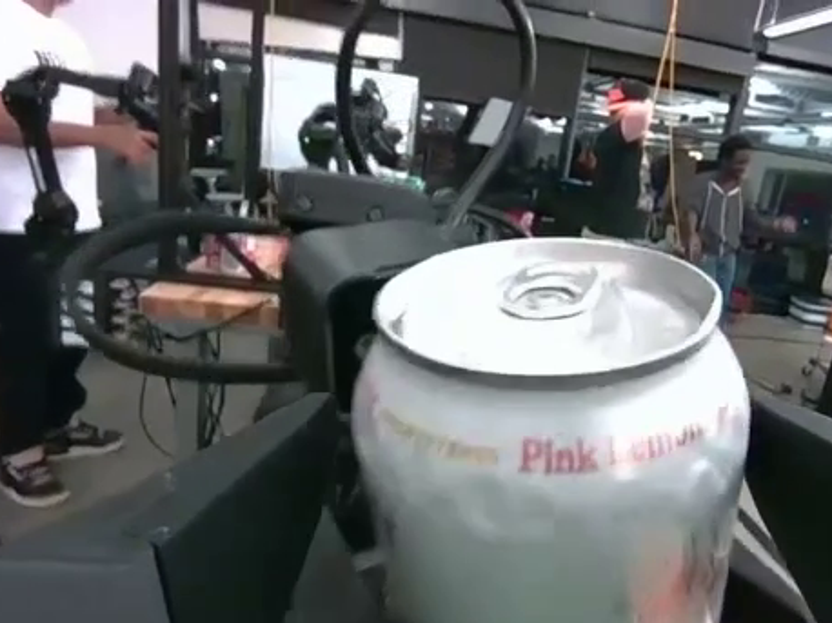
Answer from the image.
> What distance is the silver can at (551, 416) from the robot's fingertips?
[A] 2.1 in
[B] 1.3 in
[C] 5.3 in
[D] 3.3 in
B
